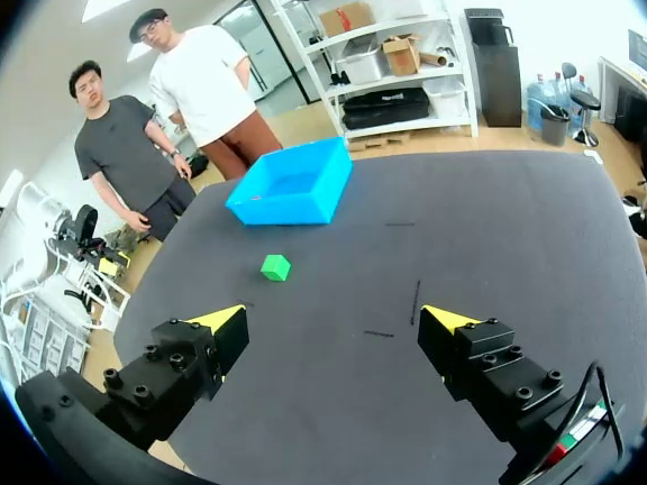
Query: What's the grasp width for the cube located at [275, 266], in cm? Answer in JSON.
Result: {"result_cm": 4.3}
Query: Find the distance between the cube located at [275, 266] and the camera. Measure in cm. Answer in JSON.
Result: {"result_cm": 34.8}
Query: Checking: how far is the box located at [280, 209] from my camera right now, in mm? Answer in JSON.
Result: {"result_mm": 405}
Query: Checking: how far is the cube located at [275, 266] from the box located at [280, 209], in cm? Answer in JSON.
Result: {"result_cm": 10.8}
